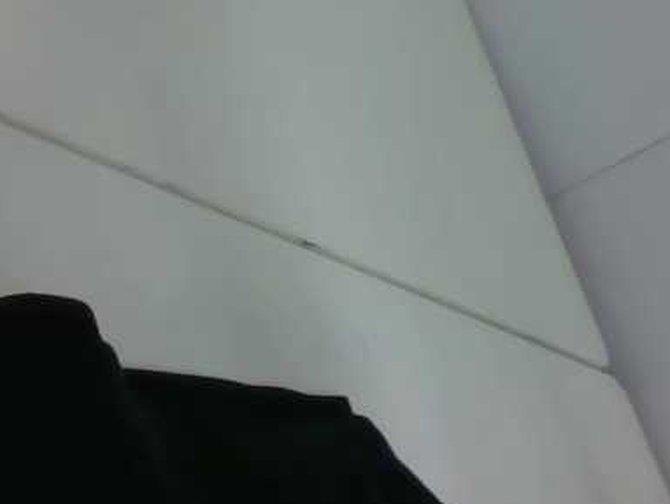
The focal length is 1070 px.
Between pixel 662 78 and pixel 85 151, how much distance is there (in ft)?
2.195

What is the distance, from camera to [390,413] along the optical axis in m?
0.551

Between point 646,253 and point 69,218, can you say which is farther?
point 646,253

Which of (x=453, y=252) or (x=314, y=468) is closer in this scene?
(x=314, y=468)

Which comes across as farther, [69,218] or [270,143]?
[270,143]

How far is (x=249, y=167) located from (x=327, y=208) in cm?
7.0

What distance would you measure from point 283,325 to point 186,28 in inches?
6.71

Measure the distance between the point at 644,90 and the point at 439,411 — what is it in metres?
0.484

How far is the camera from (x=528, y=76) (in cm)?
103.1

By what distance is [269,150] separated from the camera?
573mm

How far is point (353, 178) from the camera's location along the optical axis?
65.1 cm

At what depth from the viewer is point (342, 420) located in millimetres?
497

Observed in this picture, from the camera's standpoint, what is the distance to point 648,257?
3.097 ft

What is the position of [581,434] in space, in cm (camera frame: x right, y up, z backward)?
(17.3, -12.8, -78.0)

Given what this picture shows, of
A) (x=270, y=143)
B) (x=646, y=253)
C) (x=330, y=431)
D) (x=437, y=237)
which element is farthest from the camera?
(x=646, y=253)

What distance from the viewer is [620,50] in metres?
0.987

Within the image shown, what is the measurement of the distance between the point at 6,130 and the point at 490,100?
653mm

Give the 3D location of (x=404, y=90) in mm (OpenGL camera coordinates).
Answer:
(52, 122, -803)

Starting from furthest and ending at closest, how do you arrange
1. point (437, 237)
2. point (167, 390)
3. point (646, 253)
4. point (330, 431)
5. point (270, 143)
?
1. point (646, 253)
2. point (437, 237)
3. point (270, 143)
4. point (330, 431)
5. point (167, 390)

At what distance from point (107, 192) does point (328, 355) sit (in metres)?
0.149

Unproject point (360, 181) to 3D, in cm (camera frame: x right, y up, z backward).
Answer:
(1.6, 4.3, -65.9)

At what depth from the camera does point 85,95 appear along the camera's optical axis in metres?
0.450

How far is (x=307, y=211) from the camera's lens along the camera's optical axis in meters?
0.580
